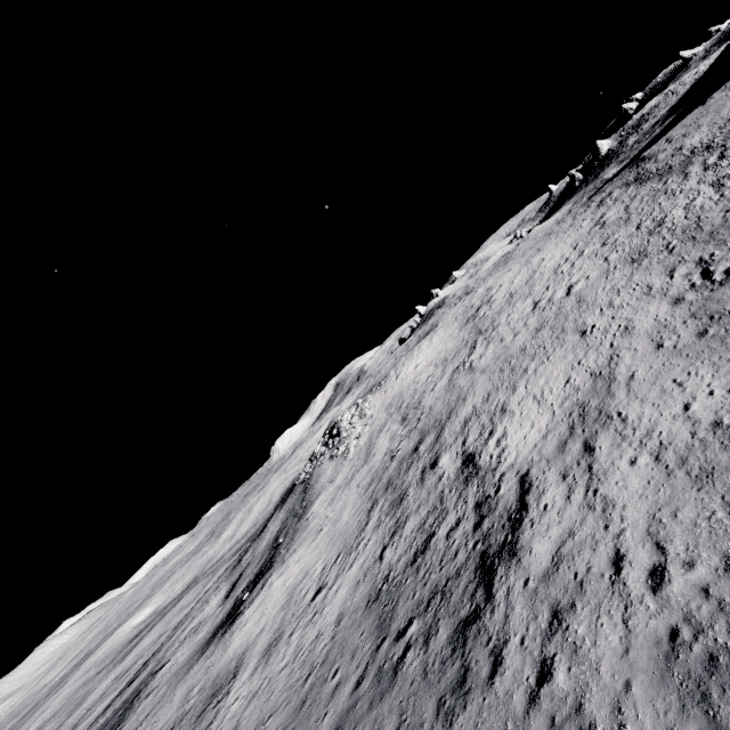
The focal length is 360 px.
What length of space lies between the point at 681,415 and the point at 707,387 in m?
1.29

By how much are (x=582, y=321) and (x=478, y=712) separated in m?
19.7

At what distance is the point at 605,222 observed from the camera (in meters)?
30.9

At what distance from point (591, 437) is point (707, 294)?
8032 mm

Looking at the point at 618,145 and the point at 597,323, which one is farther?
the point at 618,145

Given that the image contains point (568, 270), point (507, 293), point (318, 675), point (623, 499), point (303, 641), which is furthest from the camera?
point (507, 293)

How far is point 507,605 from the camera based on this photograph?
10875mm

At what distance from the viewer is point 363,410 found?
142ft

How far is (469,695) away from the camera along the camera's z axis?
9438 millimetres

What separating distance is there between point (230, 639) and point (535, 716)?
2411 centimetres

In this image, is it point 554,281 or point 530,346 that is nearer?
point 530,346

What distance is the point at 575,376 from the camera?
18016 mm

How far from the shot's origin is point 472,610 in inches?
459

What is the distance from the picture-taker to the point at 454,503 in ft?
58.2

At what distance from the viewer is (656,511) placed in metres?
9.66

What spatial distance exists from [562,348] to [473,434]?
708 centimetres

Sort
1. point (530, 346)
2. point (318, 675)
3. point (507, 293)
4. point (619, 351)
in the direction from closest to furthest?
1. point (318, 675)
2. point (619, 351)
3. point (530, 346)
4. point (507, 293)

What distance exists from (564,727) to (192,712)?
906 inches

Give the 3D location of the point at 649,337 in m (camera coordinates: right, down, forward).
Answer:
(12.45, -1.22, 15.97)

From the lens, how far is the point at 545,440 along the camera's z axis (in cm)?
1603

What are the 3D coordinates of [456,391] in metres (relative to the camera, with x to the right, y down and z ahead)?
(7.18, 2.10, 28.53)

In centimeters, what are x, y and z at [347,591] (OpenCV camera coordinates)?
(-92, 1172, 1889)

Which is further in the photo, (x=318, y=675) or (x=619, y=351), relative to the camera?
(x=619, y=351)
